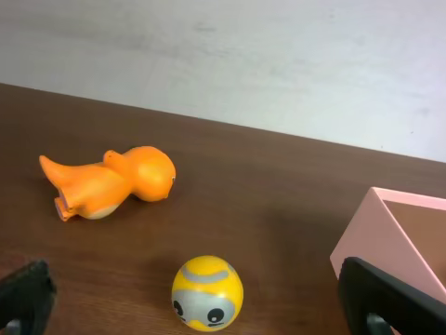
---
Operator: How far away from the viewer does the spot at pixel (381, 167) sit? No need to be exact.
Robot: 60 centimeters
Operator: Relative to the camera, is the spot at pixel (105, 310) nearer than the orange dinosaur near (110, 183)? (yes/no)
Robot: Yes
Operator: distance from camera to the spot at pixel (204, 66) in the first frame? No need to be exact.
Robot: 58 centimeters
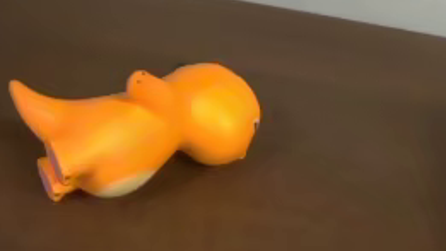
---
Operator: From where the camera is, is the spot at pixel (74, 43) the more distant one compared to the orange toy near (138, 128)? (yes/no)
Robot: Yes
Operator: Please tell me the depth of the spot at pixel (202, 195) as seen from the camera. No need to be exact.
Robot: 36 centimeters
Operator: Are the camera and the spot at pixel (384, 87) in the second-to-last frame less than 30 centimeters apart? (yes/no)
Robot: No
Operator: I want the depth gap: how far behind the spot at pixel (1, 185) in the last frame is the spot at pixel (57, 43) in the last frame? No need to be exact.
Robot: 15 centimeters
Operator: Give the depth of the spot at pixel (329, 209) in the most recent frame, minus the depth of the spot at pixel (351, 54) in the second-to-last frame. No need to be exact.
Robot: -21 centimeters
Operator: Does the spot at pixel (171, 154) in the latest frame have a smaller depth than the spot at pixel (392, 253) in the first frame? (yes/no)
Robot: No
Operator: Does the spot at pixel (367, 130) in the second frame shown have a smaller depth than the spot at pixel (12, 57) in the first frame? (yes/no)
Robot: Yes
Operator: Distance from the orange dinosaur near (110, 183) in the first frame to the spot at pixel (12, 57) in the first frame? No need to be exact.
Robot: 46 centimeters
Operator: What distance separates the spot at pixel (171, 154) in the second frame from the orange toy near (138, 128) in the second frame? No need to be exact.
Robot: 3 centimeters
